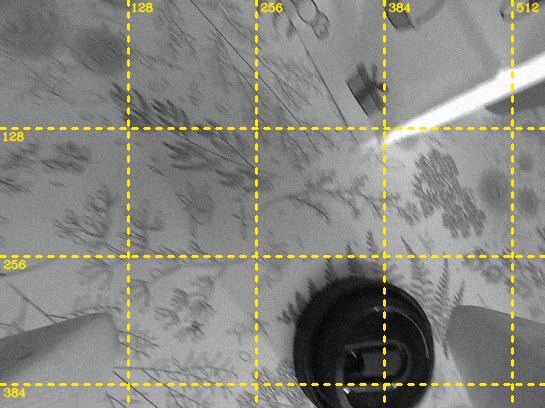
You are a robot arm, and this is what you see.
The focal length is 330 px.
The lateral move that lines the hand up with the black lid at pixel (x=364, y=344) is 4.8 cm to the right.
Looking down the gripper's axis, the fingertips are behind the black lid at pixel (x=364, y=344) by 6.3 cm.
